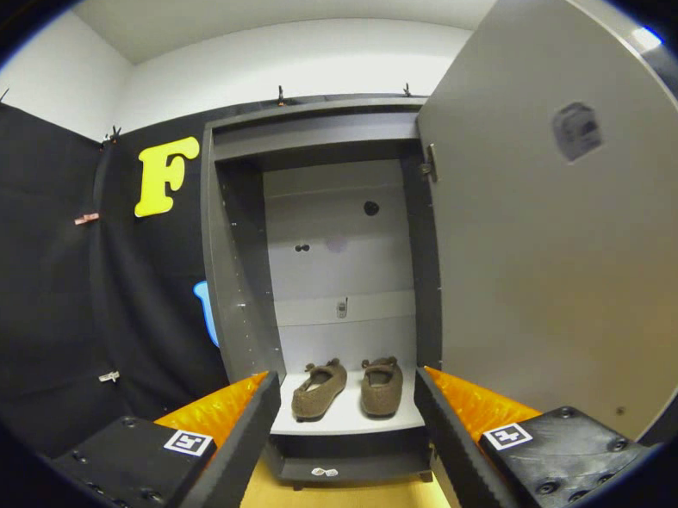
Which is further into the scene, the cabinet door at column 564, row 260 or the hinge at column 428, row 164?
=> hinge
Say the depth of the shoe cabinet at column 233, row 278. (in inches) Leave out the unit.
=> 17.7
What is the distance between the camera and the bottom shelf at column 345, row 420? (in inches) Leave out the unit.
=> 17.3
